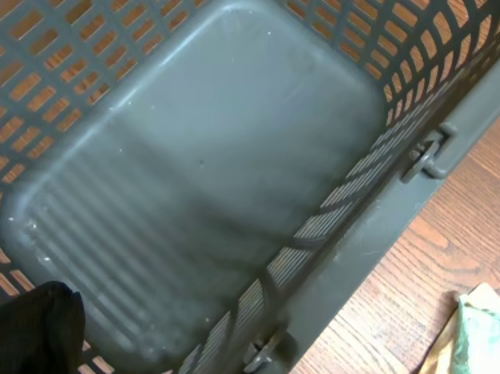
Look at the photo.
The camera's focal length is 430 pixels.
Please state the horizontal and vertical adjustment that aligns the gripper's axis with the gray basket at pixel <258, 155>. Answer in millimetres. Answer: Left 29 mm, then down 118 mm.
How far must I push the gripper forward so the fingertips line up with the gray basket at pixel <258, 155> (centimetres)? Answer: 31.9 cm.
